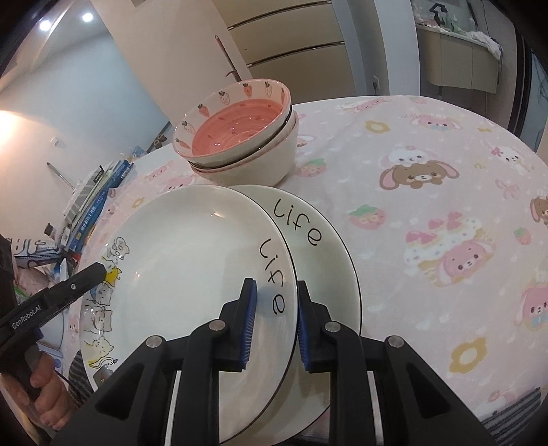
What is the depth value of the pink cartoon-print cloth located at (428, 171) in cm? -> 17.0 cm
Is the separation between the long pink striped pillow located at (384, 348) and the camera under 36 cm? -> no long pink striped pillow in this image
